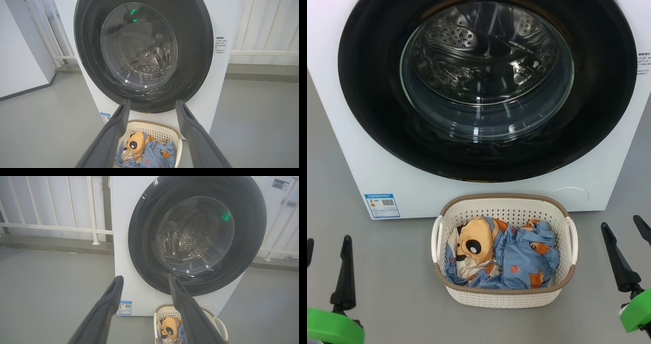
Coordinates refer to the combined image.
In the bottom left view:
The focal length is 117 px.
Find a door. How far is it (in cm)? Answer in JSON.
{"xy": [247, 222], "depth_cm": 37.8}
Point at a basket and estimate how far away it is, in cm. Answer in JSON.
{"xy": [163, 313], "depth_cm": 56.2}
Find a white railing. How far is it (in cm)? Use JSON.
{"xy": [53, 227], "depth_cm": 111.5}
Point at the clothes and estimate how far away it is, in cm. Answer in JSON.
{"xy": [169, 327], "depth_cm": 51.6}
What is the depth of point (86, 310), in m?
0.630
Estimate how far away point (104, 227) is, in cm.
117.1
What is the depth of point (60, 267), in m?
0.963
